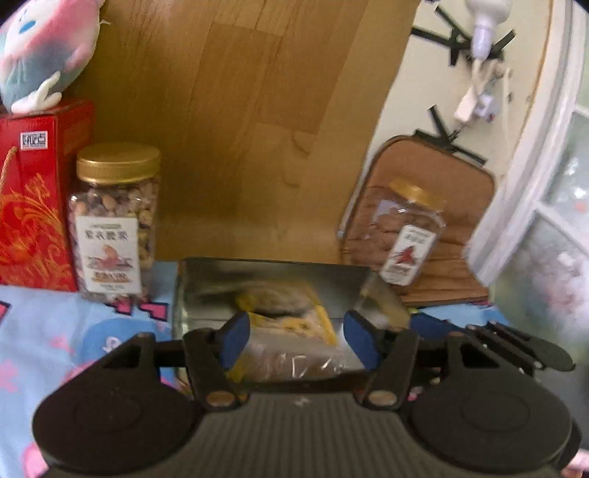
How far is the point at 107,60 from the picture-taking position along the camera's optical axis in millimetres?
202

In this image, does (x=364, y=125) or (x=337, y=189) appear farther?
(x=337, y=189)

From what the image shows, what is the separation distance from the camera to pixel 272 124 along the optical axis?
0.328 m

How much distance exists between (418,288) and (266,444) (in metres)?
0.446

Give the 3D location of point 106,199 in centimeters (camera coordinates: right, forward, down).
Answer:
(-16.9, 19.0, -4.6)

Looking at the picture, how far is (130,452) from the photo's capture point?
0.036m

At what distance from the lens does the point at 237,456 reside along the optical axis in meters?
0.041

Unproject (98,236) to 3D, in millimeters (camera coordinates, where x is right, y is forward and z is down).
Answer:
(-182, 196, -14)

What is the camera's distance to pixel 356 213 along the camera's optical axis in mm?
443

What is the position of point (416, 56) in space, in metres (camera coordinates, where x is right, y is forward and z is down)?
(0.176, 0.312, -0.299)

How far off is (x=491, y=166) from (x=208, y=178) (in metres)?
0.581

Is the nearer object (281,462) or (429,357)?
(281,462)

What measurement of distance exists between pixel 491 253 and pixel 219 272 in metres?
0.626

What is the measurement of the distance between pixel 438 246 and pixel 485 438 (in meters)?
0.579

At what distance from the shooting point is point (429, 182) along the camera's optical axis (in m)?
0.439

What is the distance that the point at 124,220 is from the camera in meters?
0.203

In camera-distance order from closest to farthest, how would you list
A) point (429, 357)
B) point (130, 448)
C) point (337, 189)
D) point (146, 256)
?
point (130, 448) < point (429, 357) < point (146, 256) < point (337, 189)

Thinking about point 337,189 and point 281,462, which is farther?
point 337,189

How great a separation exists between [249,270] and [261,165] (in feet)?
0.575

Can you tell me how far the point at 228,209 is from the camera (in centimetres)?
38.2

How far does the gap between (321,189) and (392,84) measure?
0.656 ft

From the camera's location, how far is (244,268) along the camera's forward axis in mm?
246

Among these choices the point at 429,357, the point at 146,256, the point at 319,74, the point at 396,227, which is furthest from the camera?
the point at 396,227
